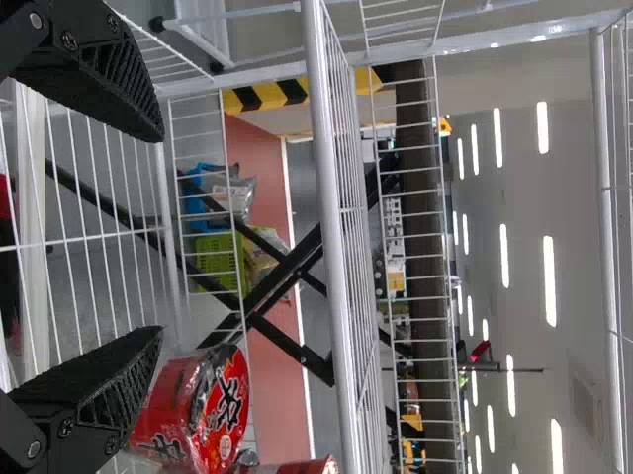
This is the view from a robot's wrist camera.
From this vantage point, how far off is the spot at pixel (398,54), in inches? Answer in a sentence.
The camera sees the spot at pixel (398,54) at a depth of 18.1 inches.
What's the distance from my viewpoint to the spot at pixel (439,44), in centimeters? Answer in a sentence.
The spot at pixel (439,44) lies at roughly 44.7 centimeters from the camera.
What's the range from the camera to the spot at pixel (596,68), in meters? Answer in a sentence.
The estimated depth of the spot at pixel (596,68) from the camera is 0.421 meters.
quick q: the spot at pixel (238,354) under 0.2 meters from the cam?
No
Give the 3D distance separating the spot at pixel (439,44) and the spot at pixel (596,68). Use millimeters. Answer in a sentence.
The vector from the spot at pixel (439,44) to the spot at pixel (596,68) has a length of 171 millimeters.
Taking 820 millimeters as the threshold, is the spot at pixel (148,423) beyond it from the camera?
No
